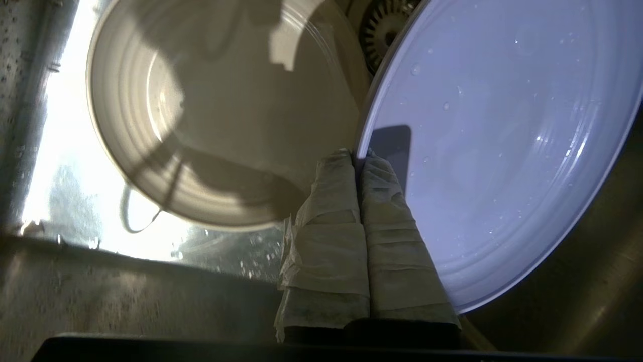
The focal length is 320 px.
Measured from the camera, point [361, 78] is 285 millimeters away.
